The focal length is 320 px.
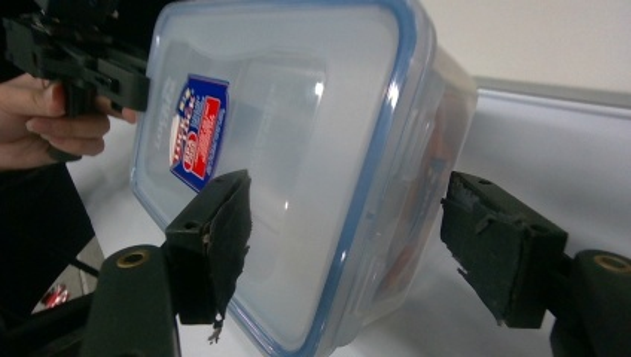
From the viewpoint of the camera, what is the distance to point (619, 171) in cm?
13.4

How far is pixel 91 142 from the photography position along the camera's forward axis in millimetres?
299

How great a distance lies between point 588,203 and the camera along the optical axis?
134 mm

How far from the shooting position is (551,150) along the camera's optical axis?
15.1 cm

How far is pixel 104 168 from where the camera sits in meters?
0.399

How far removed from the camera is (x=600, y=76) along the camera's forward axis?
14.4 centimetres

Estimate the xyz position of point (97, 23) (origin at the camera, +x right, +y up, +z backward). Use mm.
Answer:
(-183, 130, -269)

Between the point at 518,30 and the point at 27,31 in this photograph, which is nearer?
the point at 518,30

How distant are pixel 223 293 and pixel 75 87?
0.835 ft

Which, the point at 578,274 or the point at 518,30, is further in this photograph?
the point at 518,30

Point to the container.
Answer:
(298, 149)

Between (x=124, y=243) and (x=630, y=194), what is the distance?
1.131 ft

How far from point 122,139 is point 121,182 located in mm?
89

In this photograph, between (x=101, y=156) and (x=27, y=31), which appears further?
(x=101, y=156)

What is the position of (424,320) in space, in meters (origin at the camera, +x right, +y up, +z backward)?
(0.048, -0.063, -0.142)

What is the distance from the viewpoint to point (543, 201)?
0.142 metres

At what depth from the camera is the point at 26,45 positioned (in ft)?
0.723

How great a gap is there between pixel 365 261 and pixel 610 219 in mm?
102
